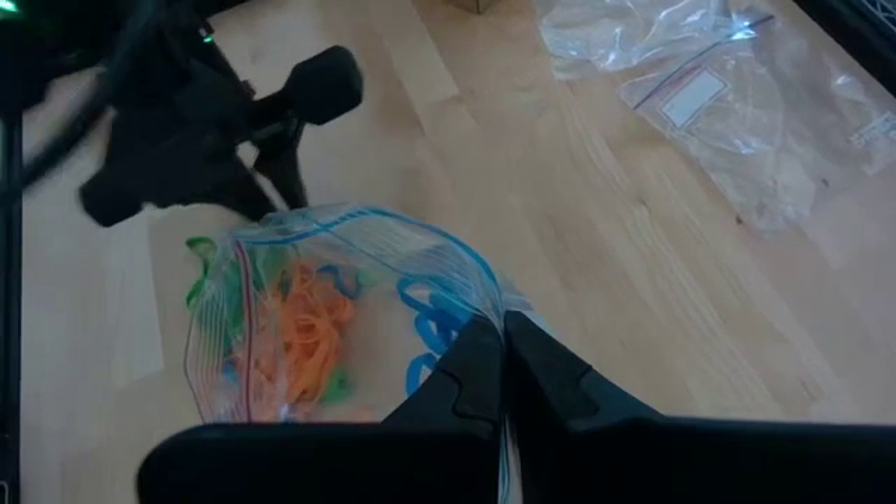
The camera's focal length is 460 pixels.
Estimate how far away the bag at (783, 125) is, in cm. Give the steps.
Physical span ≈ 15.3 cm
Endpoints: (706, 47), (845, 188)
Span in pixels = √((845 - 706)² + (188 - 47)²) = 198 px
Distance = focal length × physical span / span in pixels = 460 × 15.3 / 198 = 35.5 cm
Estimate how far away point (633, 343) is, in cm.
30.5
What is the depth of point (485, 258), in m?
0.342
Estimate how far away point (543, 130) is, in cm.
37.5
